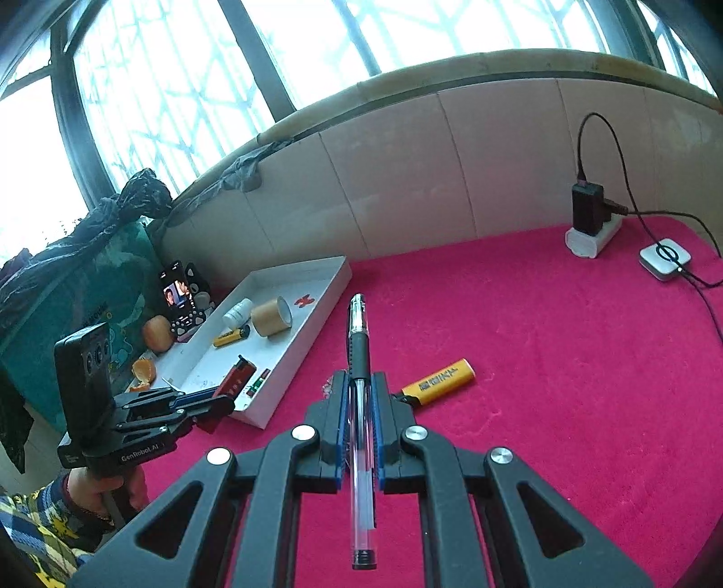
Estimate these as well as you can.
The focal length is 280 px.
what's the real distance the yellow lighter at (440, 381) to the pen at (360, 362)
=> 14.1 centimeters
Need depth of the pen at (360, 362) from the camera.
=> 12.6 centimeters
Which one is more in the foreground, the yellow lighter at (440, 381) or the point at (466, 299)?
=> the yellow lighter at (440, 381)
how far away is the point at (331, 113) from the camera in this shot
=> 39.0 centimeters
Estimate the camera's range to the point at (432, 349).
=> 29.1 centimeters
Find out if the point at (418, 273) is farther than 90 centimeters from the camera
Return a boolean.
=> false
